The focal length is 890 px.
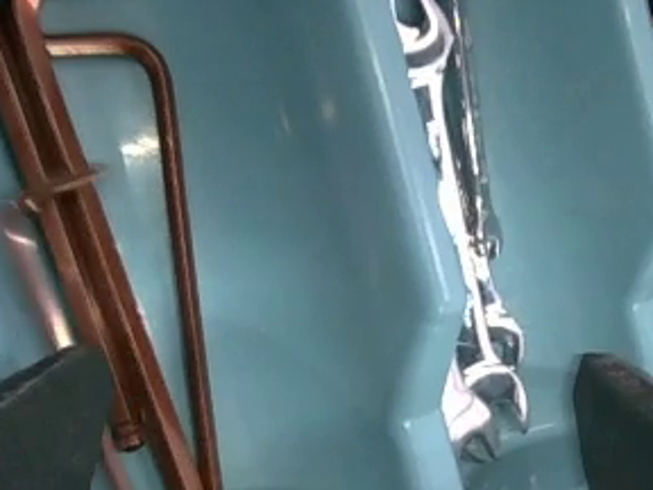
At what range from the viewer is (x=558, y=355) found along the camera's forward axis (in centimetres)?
34.0

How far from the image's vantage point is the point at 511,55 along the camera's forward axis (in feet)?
1.103

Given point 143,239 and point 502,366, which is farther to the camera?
point 502,366

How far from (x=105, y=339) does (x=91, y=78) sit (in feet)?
0.241

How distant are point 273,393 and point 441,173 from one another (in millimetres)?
102

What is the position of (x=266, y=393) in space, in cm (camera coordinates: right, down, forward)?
(-1.8, 4.5, 27.0)

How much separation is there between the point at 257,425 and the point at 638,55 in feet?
0.599

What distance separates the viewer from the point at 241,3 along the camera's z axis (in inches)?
10.53

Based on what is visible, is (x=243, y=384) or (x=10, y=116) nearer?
(x=10, y=116)

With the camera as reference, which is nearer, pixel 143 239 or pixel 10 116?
pixel 10 116

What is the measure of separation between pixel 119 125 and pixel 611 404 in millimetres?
175

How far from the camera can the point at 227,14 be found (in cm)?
27.0

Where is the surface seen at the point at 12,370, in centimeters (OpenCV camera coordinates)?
(-5.4, 2.2, 15.4)

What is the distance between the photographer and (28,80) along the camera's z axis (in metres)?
0.238

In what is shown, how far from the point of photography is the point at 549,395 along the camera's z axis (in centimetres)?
33.6

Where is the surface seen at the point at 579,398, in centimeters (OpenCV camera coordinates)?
(4.3, 2.6, 14.7)

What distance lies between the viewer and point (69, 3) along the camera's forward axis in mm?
251

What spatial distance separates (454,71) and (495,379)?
114 millimetres

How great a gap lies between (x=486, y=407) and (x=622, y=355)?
0.058 metres

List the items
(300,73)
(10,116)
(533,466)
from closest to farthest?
(10,116), (300,73), (533,466)

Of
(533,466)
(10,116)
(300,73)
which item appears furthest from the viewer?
(533,466)

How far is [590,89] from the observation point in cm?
32.2

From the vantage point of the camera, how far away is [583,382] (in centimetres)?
14.3
